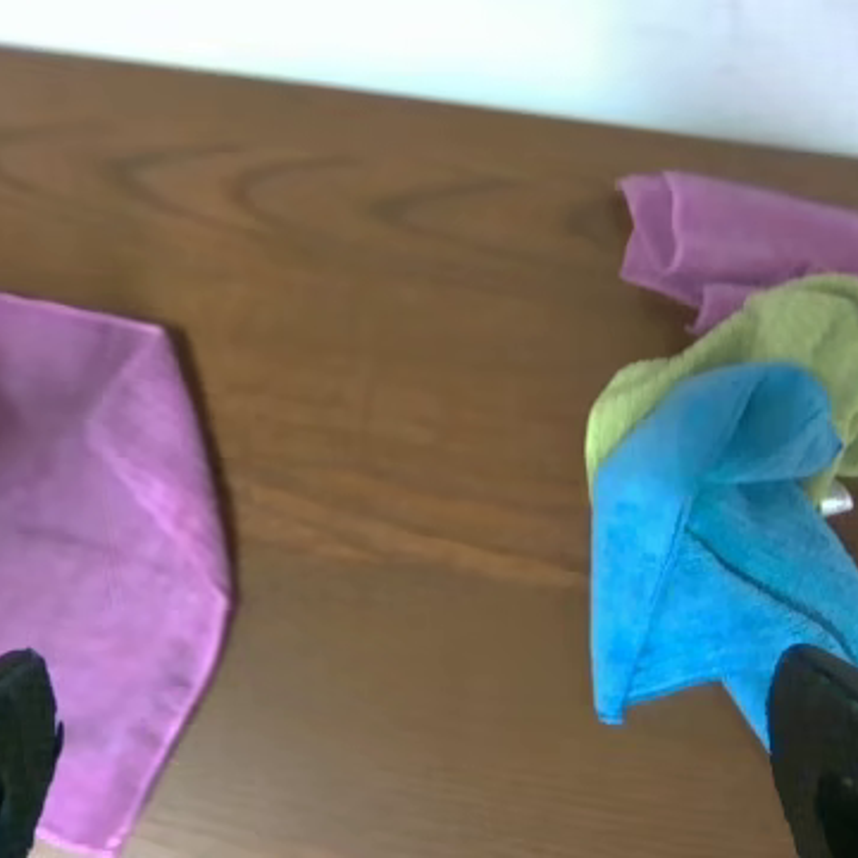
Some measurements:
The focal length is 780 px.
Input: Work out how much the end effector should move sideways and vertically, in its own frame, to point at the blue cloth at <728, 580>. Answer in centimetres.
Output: right: 17.0 centimetres / down: 17.0 centimetres
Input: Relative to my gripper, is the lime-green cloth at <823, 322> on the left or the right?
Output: right
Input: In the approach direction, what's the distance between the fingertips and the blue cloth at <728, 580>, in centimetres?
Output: approx. 26.4 centimetres
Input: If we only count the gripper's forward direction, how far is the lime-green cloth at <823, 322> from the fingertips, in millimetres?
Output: approx. 344 millimetres
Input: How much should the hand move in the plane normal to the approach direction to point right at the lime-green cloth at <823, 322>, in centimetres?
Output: right: 23.3 centimetres / down: 5.5 centimetres
